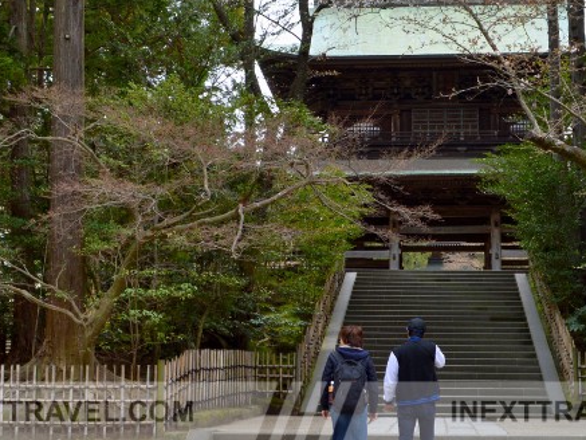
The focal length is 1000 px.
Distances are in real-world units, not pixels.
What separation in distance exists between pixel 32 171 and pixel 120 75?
84.3 inches

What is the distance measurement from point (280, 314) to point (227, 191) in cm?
276

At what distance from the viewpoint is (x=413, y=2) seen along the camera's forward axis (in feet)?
49.3

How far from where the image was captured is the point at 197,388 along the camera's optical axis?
38.8ft

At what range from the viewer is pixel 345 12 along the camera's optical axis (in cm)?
2606

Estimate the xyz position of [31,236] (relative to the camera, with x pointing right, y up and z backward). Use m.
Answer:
(-3.74, -0.23, -14.40)

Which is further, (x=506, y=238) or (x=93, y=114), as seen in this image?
(x=506, y=238)

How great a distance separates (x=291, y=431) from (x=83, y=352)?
260 cm

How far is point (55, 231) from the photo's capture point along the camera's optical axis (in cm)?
1210

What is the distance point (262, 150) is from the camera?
11.6m

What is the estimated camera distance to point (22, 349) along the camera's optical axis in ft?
48.3

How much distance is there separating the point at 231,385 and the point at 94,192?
3548 millimetres

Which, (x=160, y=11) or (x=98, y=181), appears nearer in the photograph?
(x=98, y=181)

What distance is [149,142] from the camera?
11530 millimetres

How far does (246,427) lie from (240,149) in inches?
135

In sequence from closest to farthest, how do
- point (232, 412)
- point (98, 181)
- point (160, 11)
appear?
point (98, 181) → point (232, 412) → point (160, 11)

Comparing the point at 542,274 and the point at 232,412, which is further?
the point at 542,274

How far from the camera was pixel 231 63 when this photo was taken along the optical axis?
16.8m

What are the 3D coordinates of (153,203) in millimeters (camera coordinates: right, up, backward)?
(-1533, 190, -11015)

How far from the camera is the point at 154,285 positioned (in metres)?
12.9

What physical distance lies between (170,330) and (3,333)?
2932 mm

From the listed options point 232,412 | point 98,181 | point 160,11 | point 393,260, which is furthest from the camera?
point 393,260

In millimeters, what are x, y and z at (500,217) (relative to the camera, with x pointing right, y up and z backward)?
(5371, 58, -25648)
